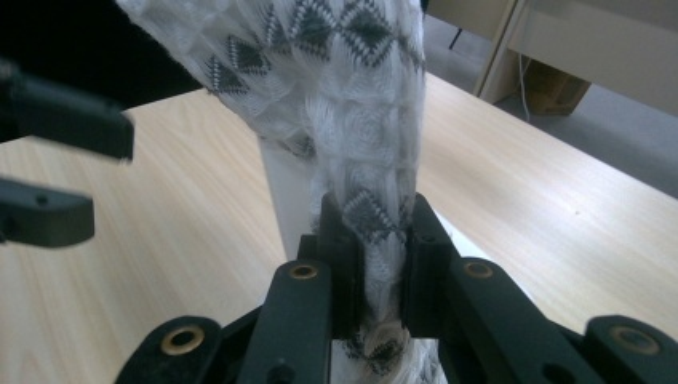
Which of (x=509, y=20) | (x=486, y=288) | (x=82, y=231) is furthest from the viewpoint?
(x=509, y=20)

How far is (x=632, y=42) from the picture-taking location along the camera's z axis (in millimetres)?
1196

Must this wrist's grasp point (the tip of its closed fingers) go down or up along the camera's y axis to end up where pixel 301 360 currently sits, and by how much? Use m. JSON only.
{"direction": "down", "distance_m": 0.017}

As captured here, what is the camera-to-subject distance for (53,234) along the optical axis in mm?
118

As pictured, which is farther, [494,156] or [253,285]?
[494,156]

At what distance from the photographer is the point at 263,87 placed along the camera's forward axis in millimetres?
82

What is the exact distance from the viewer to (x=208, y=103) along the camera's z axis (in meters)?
0.420

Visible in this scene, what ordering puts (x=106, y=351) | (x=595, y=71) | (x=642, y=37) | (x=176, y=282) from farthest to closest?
(x=595, y=71) → (x=642, y=37) → (x=176, y=282) → (x=106, y=351)

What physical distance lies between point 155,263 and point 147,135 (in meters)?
0.168

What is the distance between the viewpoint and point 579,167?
0.396 m

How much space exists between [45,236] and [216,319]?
13.8cm

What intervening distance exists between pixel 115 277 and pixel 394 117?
0.855 ft

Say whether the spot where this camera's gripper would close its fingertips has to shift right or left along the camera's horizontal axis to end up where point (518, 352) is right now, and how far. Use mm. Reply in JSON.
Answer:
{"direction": "right", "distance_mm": 17}

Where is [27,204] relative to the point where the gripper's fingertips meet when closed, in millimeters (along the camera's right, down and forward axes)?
(-111, -3, 2)

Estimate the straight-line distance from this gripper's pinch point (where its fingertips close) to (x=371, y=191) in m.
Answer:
0.038

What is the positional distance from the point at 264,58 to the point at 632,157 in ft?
6.730

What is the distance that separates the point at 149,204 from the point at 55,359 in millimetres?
129

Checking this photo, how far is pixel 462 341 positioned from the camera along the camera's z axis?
68 millimetres

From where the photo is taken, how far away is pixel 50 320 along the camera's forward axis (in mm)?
224

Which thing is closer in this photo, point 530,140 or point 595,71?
point 530,140

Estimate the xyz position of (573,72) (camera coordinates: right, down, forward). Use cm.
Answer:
(93.5, -47.4, 137.3)

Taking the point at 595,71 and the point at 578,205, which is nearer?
the point at 578,205

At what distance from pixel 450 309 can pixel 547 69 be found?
1958mm

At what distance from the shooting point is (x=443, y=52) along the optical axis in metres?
2.281

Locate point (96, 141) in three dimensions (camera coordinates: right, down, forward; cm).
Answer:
(-10.3, -2.2, 14.8)

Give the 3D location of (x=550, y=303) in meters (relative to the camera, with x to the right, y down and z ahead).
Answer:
(0.163, 0.086, 0.265)

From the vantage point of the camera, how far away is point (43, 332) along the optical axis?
0.719ft
